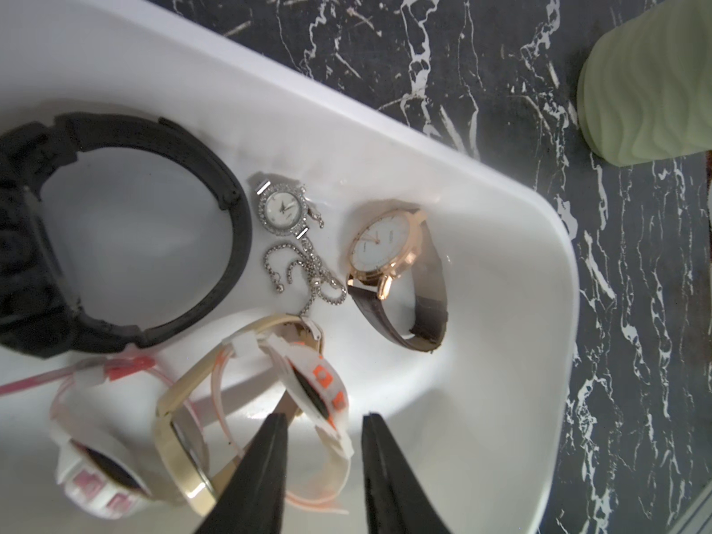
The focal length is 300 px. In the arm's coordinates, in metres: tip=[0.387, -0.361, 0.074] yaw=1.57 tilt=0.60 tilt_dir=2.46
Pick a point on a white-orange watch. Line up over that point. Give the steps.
White-orange watch: at (315, 383)
Where the gripper would land: (310, 406)
Error right in the image: about 0.002 m
Error up in the image: about 0.008 m
Image right, in the arm's axes = (cos(yaw), sin(yaw)) = (cos(1.57), sin(1.57)) = (0.001, 1.000)
Image up, in the arm's axes = (-sin(yaw), cos(yaw)) = (-1.000, 0.001)
Move = error right * image right + error up * image up = 0.002 * (0.001, 1.000) + 0.008 * (-1.000, 0.001) = (-0.008, 0.002) m
New position = tip + move = (0.387, -0.361) + (-0.008, 0.002) = (0.379, -0.359) m
Length of the move = sqrt((-0.008)^2 + 0.002^2) = 0.008 m
Lined up before moving (within 0.02 m)? 0.008 < 0.02, so yes
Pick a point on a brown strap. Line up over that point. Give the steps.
Brown strap: at (432, 315)
Where the gripper would land: (310, 406)
Error right in the image: about 0.083 m
Error up in the image: about 0.020 m
Image right, in the arm's axes = (cos(yaw), sin(yaw)) = (cos(1.57), sin(1.57)) = (0.001, 1.000)
Image up, in the arm's axes = (-sin(yaw), cos(yaw)) = (-1.000, 0.001)
Move = error right * image right + error up * image up = 0.083 * (0.001, 1.000) + 0.020 * (-1.000, 0.001) = (-0.020, 0.083) m
New position = tip + move = (0.387, -0.361) + (-0.020, 0.083) = (0.367, -0.278) m
Length of the move = sqrt((-0.020)^2 + 0.083^2) = 0.085 m
Lined up before moving (within 0.02 m)? 0.085 >= 0.02, so no
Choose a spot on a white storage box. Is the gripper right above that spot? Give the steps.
White storage box: at (510, 193)
Where the gripper would land: (310, 406)
Error right in the image: about 0.077 m
Error up in the image: about 0.074 m
Image right, in the arm's axes = (cos(yaw), sin(yaw)) = (cos(1.57), sin(1.57)) = (0.001, 1.000)
Image up, in the arm's axes = (-sin(yaw), cos(yaw)) = (-1.000, 0.001)
Move = error right * image right + error up * image up = 0.077 * (0.001, 1.000) + 0.074 * (-1.000, 0.001) = (-0.074, 0.077) m
New position = tip + move = (0.387, -0.361) + (-0.074, 0.077) = (0.313, -0.284) m
Length of the move = sqrt((-0.074)^2 + 0.077^2) = 0.107 m
Lined up (within 0.02 m)? 0.107 >= 0.02, so no
